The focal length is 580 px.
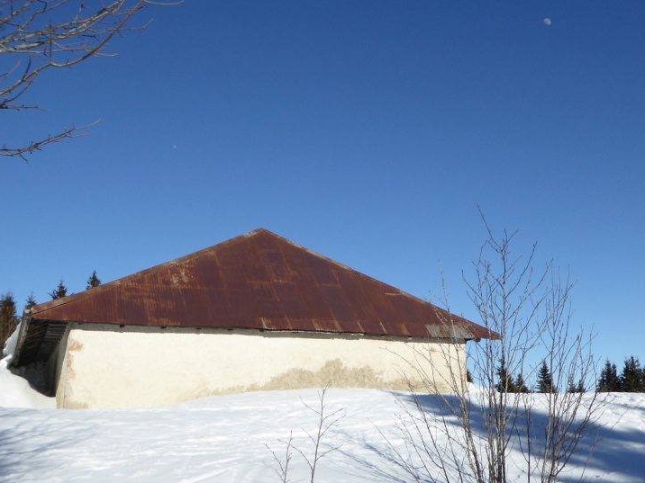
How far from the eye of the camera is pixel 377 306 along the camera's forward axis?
55.3 ft

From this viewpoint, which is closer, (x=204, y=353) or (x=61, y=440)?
(x=61, y=440)

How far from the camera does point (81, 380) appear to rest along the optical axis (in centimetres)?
1306

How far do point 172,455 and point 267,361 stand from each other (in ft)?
20.0

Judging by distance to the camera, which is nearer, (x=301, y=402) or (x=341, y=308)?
(x=301, y=402)

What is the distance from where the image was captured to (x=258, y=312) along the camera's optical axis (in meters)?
15.1

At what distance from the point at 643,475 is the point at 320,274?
11373 millimetres

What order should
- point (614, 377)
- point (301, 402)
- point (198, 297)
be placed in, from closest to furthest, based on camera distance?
point (614, 377)
point (301, 402)
point (198, 297)

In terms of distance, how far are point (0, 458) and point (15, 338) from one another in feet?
35.2

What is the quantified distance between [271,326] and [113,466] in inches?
271

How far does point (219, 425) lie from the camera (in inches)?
425

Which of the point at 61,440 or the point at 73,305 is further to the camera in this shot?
the point at 73,305

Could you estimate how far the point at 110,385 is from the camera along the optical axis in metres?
13.2

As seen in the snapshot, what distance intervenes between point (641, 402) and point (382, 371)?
20.6ft

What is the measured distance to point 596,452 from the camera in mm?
8782

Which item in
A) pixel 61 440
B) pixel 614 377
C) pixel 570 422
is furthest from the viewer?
pixel 61 440

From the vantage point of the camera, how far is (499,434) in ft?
15.0

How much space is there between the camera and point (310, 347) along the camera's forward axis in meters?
15.1

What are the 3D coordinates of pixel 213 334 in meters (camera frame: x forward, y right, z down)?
(14.26, -2.65, 2.27)

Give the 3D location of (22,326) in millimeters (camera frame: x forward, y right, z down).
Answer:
(14738, -7459, 2105)

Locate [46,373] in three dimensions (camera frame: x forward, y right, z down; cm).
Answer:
(2047, -953, 458)

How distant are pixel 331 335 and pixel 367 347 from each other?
108 centimetres

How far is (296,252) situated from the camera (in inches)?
748
